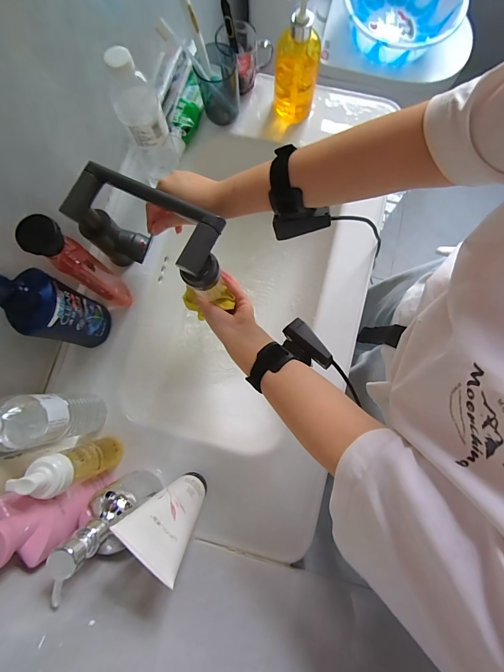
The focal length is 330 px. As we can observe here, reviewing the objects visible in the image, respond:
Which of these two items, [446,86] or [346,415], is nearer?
[346,415]

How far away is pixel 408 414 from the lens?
0.290 metres

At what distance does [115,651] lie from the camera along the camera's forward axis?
284 millimetres

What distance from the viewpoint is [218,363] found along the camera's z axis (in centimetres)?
66.9

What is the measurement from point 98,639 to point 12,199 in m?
0.601

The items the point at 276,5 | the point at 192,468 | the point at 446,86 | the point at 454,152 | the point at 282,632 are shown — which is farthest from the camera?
the point at 446,86

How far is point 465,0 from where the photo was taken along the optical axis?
0.895 metres

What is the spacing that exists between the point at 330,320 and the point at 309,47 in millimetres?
420

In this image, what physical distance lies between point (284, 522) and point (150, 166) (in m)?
0.604

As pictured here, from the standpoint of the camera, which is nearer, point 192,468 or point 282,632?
point 282,632

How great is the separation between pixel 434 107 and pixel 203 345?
20.36 inches

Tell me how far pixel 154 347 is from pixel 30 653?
43.2 centimetres

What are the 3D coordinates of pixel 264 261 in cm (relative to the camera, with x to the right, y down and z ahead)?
(2.7, -15.4, 69.0)

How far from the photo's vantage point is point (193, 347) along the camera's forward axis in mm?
666

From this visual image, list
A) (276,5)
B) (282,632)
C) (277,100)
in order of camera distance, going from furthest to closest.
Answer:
1. (276,5)
2. (277,100)
3. (282,632)

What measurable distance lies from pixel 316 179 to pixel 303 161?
23mm

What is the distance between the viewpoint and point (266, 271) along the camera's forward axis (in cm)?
68.8

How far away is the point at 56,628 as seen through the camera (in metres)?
0.292

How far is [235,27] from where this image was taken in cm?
54.9

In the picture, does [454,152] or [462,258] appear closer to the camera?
[454,152]

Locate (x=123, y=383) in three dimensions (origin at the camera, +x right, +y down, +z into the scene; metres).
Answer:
(-0.220, 0.082, 0.566)

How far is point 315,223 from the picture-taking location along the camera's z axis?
408 mm

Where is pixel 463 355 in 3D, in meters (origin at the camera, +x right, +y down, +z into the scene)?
(0.150, 0.014, 0.234)
